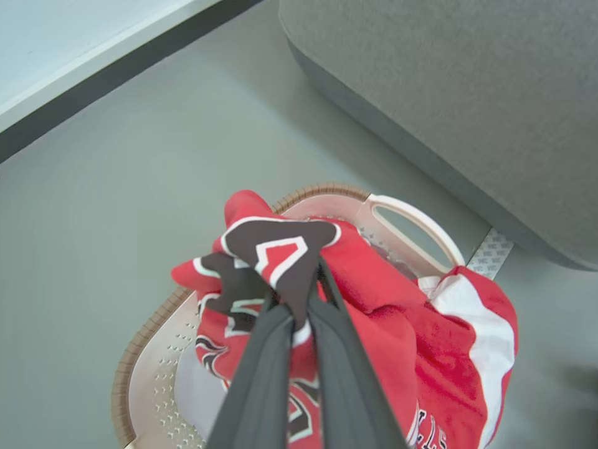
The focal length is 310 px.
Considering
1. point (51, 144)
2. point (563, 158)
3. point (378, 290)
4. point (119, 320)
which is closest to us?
point (378, 290)

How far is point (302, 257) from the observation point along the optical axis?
0.09 meters

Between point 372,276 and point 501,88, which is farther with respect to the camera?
point 501,88

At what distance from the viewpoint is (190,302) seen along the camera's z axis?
0.27 m

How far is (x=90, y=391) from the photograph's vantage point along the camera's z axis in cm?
35.3

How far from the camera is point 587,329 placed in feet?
1.40

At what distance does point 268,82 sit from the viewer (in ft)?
1.86

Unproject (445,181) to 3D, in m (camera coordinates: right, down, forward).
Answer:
(0.193, -0.056, 0.399)

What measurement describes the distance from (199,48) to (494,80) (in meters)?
0.52

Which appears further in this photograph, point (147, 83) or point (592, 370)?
point (147, 83)

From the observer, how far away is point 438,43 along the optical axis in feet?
0.94

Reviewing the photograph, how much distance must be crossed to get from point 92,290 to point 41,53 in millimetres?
326

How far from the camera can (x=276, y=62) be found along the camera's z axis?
23.09 inches

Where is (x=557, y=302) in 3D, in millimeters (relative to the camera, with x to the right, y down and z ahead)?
(391, 118, 441)

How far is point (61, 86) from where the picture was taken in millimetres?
438

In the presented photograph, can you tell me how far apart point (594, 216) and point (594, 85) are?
0.414 feet

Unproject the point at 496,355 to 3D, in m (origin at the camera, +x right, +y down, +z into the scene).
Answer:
(0.154, 0.101, 0.226)

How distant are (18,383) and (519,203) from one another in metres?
0.64

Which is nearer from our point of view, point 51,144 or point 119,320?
point 119,320

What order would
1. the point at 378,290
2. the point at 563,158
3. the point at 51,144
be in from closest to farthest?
the point at 378,290 → the point at 563,158 → the point at 51,144

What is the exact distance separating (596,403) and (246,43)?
2.715ft

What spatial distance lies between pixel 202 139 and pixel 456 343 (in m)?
0.46

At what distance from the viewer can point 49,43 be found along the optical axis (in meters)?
0.40
